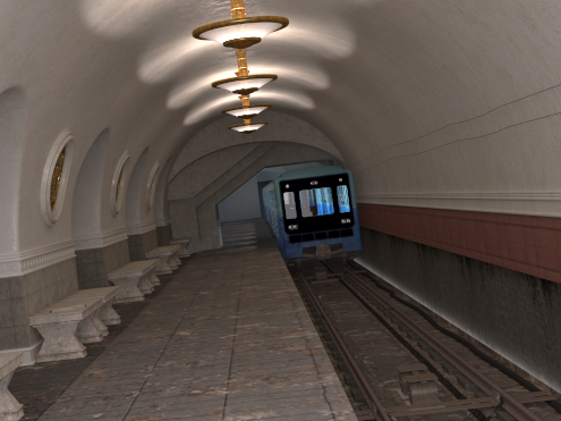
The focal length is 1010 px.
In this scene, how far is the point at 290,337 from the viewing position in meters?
10.8

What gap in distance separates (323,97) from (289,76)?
160 cm

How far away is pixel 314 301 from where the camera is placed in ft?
72.5

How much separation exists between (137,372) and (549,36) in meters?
4.80

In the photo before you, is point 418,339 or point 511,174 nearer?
point 511,174

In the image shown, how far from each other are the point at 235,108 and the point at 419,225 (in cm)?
414

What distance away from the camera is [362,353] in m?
16.3

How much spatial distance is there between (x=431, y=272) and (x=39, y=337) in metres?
9.24

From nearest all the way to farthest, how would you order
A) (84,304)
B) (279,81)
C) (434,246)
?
(84,304), (434,246), (279,81)

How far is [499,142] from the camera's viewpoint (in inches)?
464

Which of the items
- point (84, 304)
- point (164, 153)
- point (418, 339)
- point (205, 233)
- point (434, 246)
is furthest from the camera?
point (205, 233)

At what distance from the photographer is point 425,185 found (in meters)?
17.5

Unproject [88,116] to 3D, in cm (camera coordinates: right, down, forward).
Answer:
(-260, -128, 1346)

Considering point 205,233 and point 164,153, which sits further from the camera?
point 205,233

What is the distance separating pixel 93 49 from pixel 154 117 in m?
8.30

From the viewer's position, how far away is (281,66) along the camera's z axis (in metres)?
19.2

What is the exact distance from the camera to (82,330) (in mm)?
12278

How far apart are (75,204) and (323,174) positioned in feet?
39.3

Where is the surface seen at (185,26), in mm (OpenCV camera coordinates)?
(-1273, -2464, 13323)

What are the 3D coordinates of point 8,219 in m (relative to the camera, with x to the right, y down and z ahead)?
(-2.99, 0.11, 10.89)

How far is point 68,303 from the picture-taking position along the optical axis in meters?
12.2

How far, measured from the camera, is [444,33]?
1099 cm

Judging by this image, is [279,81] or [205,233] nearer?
[279,81]
